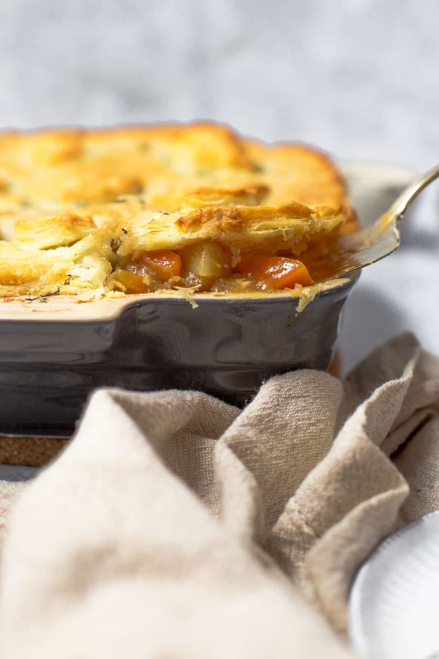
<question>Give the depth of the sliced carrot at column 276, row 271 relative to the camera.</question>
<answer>Around 39.2 centimeters.</answer>
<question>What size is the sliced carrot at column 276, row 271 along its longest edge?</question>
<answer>I'd say 2.7 centimeters.</answer>
